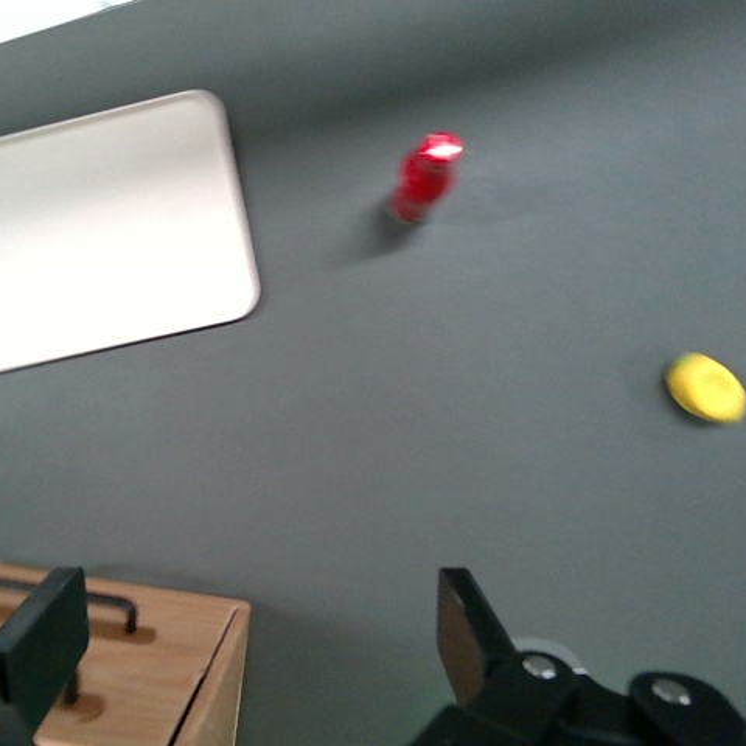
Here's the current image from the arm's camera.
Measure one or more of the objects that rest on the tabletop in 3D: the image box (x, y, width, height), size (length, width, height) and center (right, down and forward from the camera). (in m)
red bottle: [390, 132, 75, 90], [0.043, 0.041, 0.192], [0.048, -0.185, 0.607] m

